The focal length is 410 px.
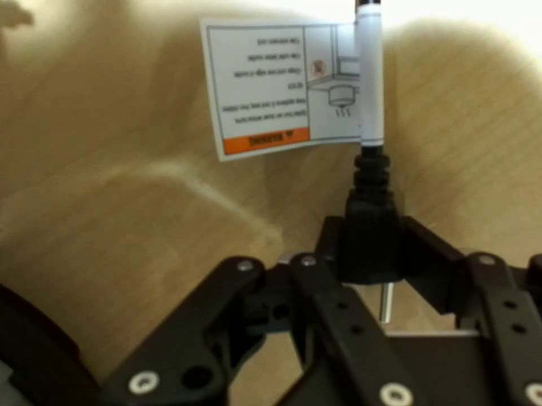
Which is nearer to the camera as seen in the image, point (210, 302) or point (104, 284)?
point (210, 302)

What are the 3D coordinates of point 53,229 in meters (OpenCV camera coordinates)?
(-0.091, 0.011, 0.181)

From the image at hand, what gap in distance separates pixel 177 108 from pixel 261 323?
0.295 feet

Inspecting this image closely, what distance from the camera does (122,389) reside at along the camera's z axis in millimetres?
81

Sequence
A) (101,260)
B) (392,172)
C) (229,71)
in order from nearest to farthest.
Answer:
(229,71)
(392,172)
(101,260)

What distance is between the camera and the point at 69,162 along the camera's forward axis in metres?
0.171

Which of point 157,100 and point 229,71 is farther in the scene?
point 157,100

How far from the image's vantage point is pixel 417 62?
14.8cm

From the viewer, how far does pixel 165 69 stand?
0.517 ft

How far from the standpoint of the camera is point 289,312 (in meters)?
0.119

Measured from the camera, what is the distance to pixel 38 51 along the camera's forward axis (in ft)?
0.526

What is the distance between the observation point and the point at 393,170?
0.159 m

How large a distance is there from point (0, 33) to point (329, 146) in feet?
0.423

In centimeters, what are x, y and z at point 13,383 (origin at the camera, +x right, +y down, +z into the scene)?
(-8.9, 6.3, 15.0)

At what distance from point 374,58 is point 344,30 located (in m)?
0.017

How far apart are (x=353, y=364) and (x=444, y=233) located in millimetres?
105

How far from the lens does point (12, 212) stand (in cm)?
18.0

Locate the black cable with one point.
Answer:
[371, 209]
